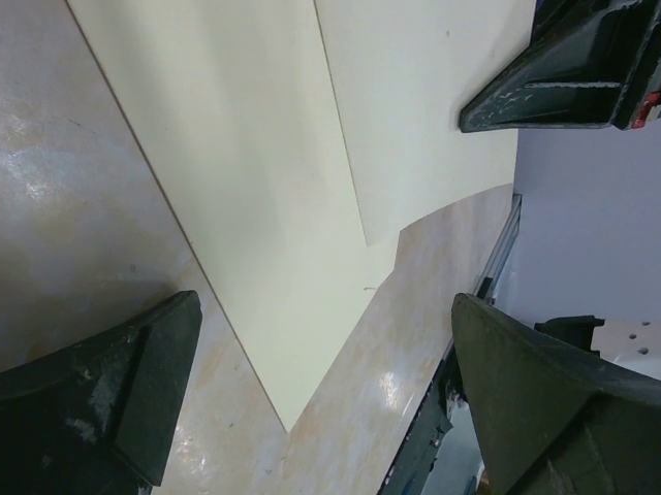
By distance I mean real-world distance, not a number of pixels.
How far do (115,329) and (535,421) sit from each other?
0.311 feet

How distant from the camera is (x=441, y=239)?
15.93 inches

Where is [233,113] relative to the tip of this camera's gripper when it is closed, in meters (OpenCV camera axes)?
(-0.031, -0.066, 0.006)

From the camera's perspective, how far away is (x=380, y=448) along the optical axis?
364 mm

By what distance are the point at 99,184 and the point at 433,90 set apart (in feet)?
0.56

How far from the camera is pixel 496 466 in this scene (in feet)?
0.36

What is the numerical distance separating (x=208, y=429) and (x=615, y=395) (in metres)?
0.15

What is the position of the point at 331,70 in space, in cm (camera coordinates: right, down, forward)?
(0.0, -8.0, 20.1)

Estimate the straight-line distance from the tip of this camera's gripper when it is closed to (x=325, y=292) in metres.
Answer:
0.09

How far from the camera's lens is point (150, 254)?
13.6cm

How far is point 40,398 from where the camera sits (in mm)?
67

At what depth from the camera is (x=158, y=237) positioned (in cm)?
13.7

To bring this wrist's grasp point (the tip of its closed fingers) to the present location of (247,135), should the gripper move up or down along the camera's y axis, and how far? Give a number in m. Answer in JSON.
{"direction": "up", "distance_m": 0.060}

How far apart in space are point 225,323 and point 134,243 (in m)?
0.05

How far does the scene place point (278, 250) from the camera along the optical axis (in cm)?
19.2

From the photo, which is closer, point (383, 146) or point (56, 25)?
point (56, 25)

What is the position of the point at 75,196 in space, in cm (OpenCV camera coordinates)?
(-6.6, -1.3, 11.3)

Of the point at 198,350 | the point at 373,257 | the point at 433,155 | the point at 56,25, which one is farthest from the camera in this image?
the point at 373,257

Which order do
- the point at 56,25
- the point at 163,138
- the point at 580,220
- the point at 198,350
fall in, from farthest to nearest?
the point at 580,220
the point at 198,350
the point at 163,138
the point at 56,25

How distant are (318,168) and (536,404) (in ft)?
0.47

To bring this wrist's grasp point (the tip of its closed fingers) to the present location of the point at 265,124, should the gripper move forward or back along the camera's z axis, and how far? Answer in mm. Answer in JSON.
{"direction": "forward", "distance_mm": 22}

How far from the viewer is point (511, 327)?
10.9cm

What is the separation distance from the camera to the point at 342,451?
0.30 meters

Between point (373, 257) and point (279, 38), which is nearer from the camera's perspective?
point (279, 38)

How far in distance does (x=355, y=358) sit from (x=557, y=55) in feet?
0.67

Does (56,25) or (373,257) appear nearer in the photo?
(56,25)

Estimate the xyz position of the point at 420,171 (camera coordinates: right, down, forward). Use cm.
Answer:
(5.2, -4.4, 25.7)
